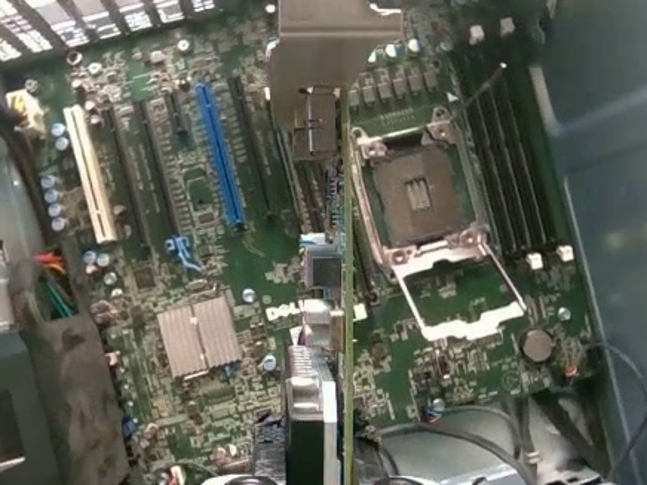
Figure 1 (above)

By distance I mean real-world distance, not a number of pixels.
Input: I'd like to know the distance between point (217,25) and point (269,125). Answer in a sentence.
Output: I'd say 3 inches.
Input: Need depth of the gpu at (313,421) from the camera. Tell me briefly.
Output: 5 inches.
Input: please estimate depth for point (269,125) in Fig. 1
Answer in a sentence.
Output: It's about 15 inches away.
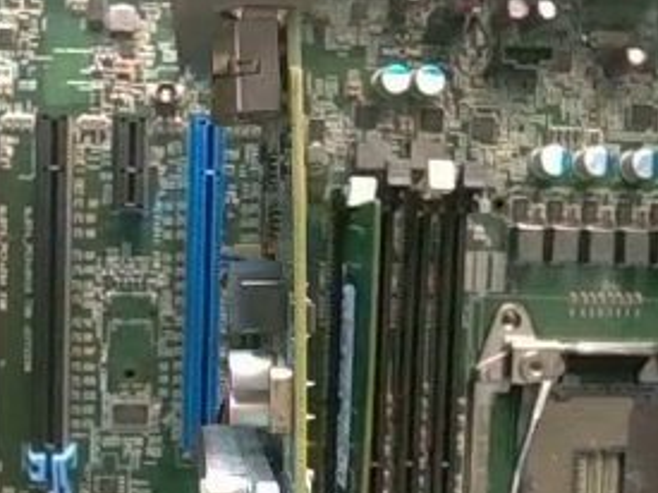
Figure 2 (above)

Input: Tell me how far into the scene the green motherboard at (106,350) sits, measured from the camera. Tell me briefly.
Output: Approximately 10 inches.
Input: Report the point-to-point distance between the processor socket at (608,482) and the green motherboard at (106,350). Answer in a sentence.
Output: It comes to 6 inches.
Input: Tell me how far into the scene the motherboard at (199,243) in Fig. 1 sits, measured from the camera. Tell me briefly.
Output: 15 inches, roughly.
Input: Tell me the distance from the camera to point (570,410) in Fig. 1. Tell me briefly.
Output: Roughly 16 inches from the viewpoint.
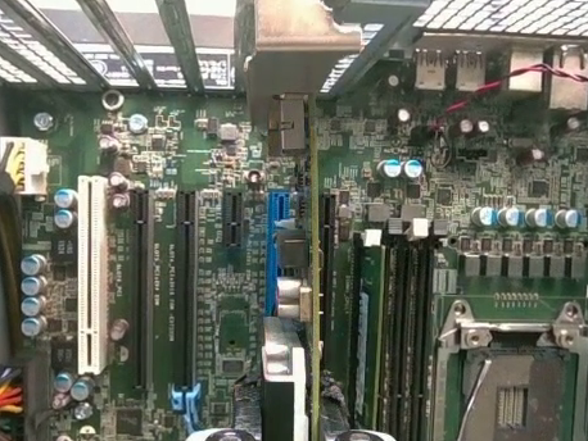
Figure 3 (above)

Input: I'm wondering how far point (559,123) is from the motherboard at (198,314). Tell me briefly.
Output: Roughly 7 inches in a straight line.
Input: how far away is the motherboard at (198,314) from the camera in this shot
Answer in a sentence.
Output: The motherboard at (198,314) sits about 9 inches away.
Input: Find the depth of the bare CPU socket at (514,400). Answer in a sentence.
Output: The bare CPU socket at (514,400) sits about 10 inches away.
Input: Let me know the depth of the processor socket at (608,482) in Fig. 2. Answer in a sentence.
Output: I'd estimate 11 inches.
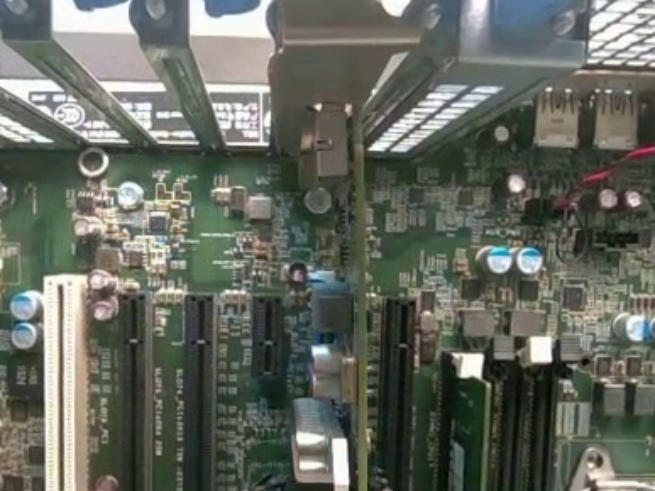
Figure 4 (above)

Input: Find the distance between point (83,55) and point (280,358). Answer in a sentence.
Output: I get 4 inches.
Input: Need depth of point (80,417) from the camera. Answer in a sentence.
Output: It's 8 inches away.
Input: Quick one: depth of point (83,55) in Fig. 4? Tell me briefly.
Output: 8 inches.
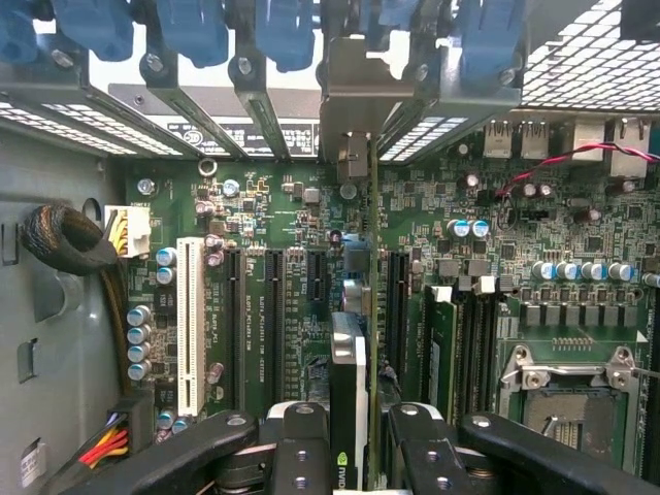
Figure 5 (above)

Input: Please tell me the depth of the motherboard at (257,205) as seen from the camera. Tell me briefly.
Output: Roughly 8 inches.
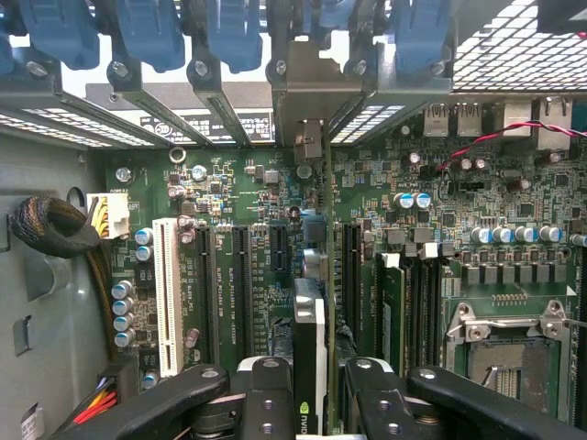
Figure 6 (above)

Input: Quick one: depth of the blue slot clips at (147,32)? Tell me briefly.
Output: Around 3 inches.
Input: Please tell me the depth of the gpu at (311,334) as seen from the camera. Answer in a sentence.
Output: It's about 5 inches away.
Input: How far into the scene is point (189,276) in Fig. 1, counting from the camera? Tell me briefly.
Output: About 14 inches from the camera.
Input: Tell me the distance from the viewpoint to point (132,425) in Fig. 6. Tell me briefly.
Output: Somewhere near 3 inches.
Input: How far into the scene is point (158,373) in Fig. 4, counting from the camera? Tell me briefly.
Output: 8 inches from the camera.
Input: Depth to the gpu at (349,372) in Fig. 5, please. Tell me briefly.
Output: Estimated at 5 inches.
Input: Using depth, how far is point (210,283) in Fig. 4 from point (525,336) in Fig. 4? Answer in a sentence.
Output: I get 4 inches.
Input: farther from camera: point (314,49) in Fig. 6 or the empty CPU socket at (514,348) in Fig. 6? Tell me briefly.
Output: Farther: the empty CPU socket at (514,348) in Fig. 6
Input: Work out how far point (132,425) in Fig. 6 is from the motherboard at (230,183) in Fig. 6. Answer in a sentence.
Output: They're about 6 inches apart.
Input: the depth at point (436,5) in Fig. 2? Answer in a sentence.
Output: Point (436,5) in Fig. 2 sits about 11 inches away.
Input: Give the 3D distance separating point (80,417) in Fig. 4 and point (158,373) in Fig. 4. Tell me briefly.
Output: approx 1 inch
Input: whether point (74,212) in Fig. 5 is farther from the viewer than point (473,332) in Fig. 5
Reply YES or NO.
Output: NO
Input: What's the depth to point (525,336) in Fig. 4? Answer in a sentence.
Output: It's roughly 8 inches from the lens.
